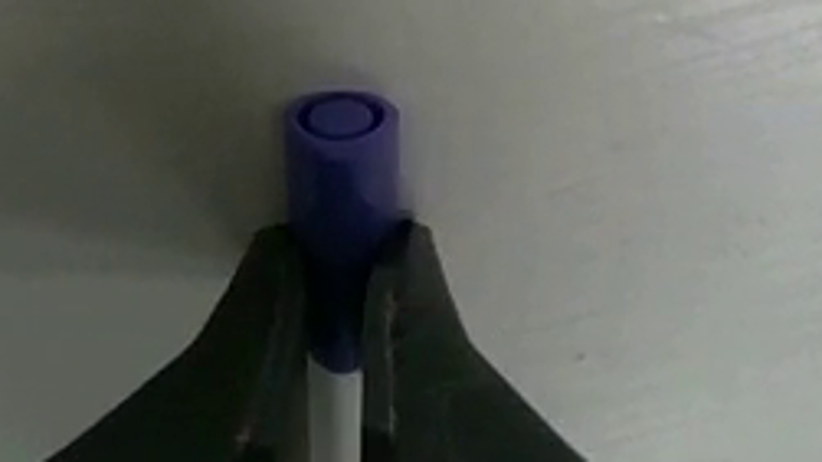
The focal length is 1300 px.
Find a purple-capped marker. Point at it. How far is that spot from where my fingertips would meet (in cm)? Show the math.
Where the fingertips would meet: at (354, 256), depth ≈ 14.9 cm
Purple-capped marker: at (345, 211), depth ≈ 13.6 cm
Forward = object depth - fingertip depth = 13.6 - 14.9 = -1.3 cm
Right of the fingertips ≈ 0.0 cm
Down from the fingertips ≈ -0.6 cm
Straight-line distance = √(forward² + right² + down²) = √((-1.3)² + 0.0² + (-0.6)²) = 1.4 cm
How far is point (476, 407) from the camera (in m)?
0.091
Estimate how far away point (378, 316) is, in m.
0.113
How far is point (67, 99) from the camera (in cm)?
13.7
